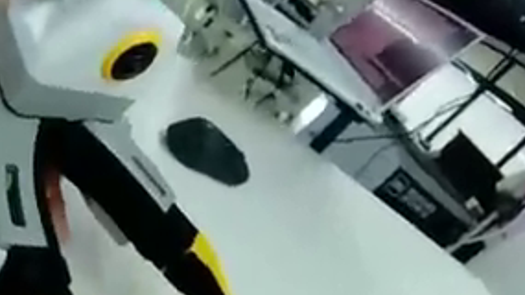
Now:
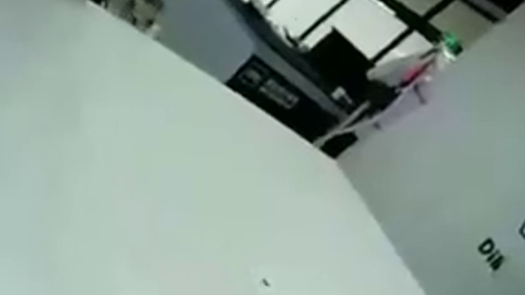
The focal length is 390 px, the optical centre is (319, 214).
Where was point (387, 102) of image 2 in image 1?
[515, 213]
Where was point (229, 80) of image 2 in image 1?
[375, 188]
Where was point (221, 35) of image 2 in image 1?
[369, 146]
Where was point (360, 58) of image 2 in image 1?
[487, 165]
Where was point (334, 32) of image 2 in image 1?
[460, 134]
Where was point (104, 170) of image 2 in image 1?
out of view
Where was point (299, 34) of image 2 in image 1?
[427, 135]
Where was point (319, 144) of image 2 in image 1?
[450, 250]
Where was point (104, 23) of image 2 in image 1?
[350, 190]
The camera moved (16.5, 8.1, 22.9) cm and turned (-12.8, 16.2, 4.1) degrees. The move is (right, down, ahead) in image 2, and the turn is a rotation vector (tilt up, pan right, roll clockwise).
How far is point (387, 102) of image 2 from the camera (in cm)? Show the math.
In image 1: (515, 213)
Lens distortion: too large to triangulate
Depth by eye ≈ 253.5 cm
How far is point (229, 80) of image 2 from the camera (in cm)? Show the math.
In image 1: (375, 188)
Lens distortion: too large to triangulate
Depth by eye ≈ 204.5 cm
